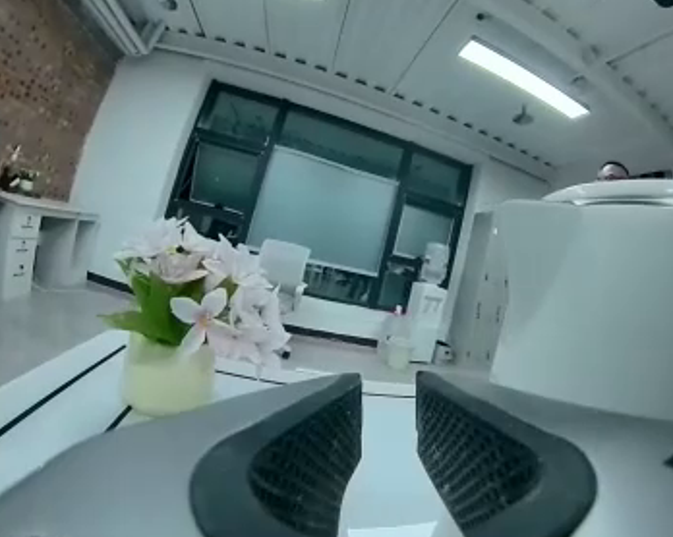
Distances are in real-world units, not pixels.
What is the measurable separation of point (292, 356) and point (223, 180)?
210.8cm

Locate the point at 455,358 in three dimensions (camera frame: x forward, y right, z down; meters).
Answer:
(3.151, 1.337, 1.072)

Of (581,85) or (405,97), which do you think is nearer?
(581,85)

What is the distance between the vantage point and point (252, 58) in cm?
269.8

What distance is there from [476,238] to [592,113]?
6.187ft

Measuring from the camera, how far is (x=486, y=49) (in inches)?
54.31

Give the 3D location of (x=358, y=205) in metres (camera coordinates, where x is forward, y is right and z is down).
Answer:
(3.427, 0.258, -0.753)

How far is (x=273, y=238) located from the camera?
334.3cm

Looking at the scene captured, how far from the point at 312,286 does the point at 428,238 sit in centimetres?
158.4

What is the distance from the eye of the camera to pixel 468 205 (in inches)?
137.17

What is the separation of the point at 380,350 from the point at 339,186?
6.301 ft

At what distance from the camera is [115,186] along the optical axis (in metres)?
2.794

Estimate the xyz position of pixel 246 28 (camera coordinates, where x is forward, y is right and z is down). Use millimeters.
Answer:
(2314, -994, -2342)

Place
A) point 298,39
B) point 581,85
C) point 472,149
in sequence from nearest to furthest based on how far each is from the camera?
point 581,85, point 298,39, point 472,149

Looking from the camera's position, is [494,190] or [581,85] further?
[494,190]

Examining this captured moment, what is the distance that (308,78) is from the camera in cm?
281.2

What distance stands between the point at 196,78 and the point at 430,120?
2.771 meters

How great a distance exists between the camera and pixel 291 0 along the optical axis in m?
1.827

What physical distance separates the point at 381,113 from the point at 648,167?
10.858 ft

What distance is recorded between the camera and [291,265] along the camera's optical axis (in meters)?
2.531

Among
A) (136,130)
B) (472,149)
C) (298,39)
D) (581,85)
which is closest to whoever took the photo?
(581,85)

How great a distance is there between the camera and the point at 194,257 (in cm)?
29.8
